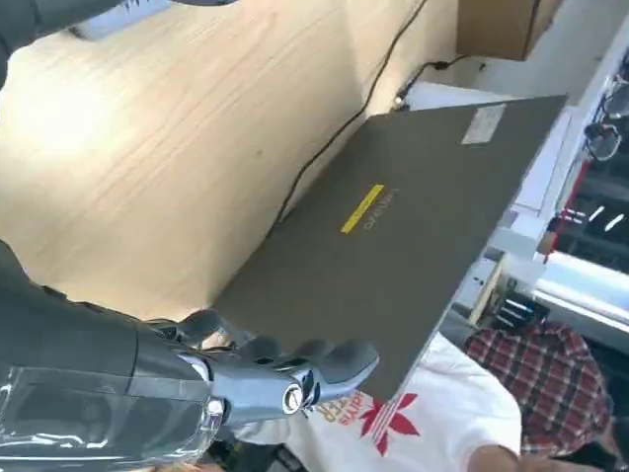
- Which is more close to camera, pixel <477, 308> or pixel <340, 284>?
- The closer one is pixel <340, 284>.
- Tell me how far into the scene pixel <218, 303> sits, measured from the camera. [mm] No need to be exact.
- Roughly 488 millimetres from the viewpoint.
- Please report the distance between the lens and pixel <315, 332>. [mm] No need to be exact.
- Close to 392 millimetres.
- Would you say pixel <452, 288> or pixel <350, 265> is farther from the camera?
- Pixel <350, 265> is farther.
- is pixel <318, 329> closer than 800 millimetres to the camera
Yes or no?
- Yes
- Pixel <350, 265> from pixel <452, 288>, distance, in mm? No need to be exact.
- roughly 107 millimetres
